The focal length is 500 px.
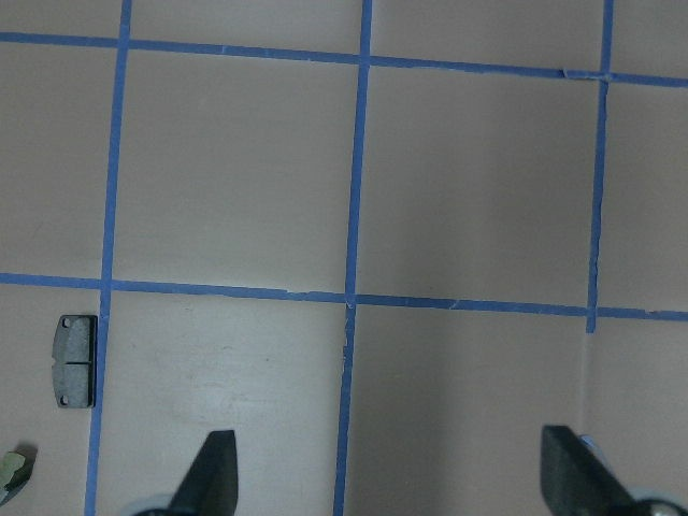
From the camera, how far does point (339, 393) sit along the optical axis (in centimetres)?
49.2

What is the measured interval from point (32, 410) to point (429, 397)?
0.388 metres

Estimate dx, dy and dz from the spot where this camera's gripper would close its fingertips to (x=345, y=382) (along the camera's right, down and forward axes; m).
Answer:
(-0.014, 0.063, 0.333)

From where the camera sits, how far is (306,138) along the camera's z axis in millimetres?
498

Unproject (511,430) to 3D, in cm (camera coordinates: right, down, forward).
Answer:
(16.3, 17.0, 49.6)

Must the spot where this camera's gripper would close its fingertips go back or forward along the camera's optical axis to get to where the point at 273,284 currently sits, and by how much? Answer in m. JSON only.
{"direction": "forward", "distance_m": 0.333}

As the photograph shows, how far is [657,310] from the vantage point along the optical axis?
0.503 m

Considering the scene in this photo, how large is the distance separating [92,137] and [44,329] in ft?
0.640

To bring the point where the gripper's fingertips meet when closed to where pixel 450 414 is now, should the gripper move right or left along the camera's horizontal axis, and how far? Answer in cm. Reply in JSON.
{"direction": "right", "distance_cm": 9.1}

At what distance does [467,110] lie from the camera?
0.502 meters

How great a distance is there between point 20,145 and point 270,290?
285mm

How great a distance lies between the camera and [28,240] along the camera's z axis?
1.604ft

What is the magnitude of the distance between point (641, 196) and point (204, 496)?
526 mm

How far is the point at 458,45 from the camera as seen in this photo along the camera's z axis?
0.504 m

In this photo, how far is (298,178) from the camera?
1.630 feet

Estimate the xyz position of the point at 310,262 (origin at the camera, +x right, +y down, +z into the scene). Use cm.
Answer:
(-3.6, 0.3, 49.5)

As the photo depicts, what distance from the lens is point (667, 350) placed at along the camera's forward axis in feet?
1.647

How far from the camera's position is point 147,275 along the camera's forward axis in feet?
1.611

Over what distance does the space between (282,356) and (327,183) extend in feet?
0.582

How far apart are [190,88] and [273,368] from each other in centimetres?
28.9

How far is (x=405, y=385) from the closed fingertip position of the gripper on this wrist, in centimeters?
34.4

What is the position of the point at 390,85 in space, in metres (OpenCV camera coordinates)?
(0.044, -0.176, 0.501)
